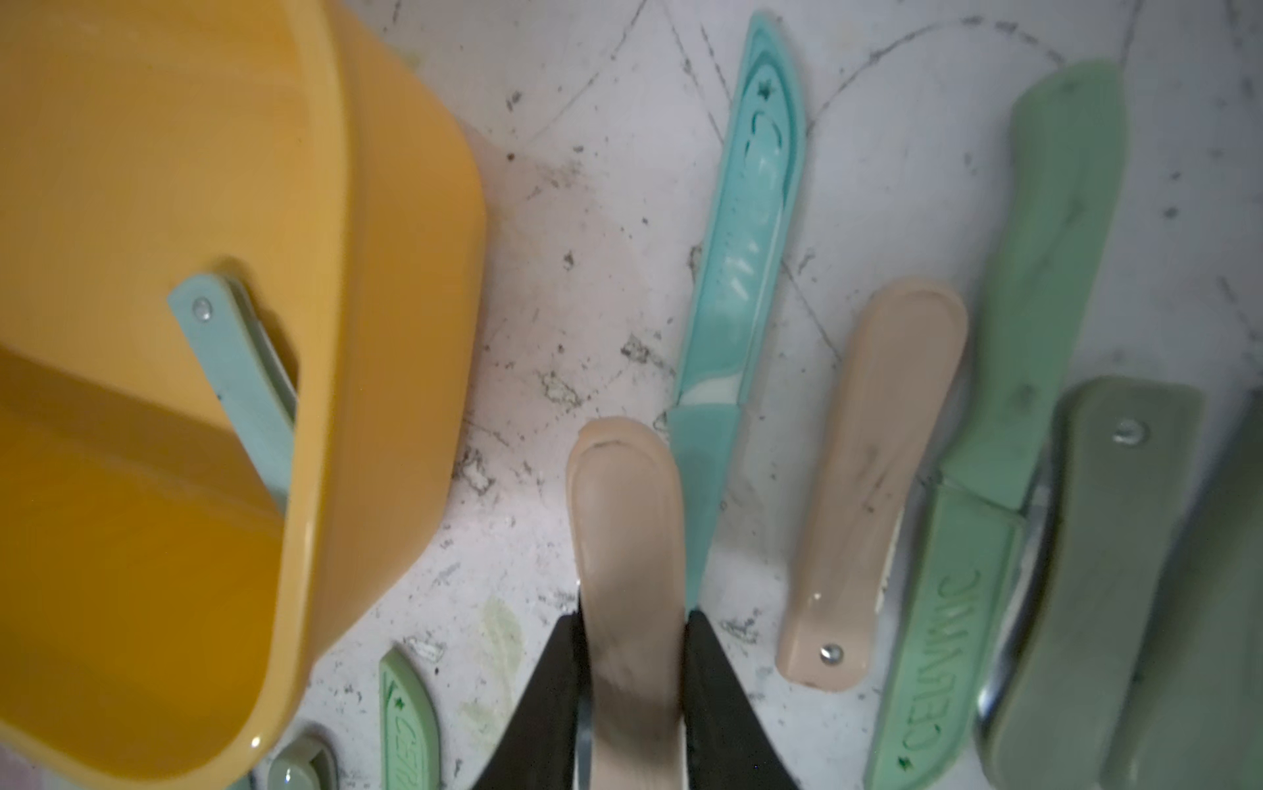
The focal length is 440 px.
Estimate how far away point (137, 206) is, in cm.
14.7
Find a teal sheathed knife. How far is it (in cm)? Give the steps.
Pixel: (745, 239)
Opposite edges: (693, 305), (766, 321)
Apparent span = sqrt((766 - 693)^2 + (321 - 305)^2) = 75 px
Real span: about 1.8 cm
Distance = focal length * real span / apparent span = 440 * 1.8 / 75 = 10.6 cm
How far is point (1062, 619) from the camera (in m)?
0.103
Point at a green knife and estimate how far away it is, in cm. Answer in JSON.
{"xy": [1039, 309], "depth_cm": 9.5}
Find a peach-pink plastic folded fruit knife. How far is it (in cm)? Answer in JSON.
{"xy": [624, 512], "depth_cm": 8.7}
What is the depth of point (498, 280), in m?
0.127
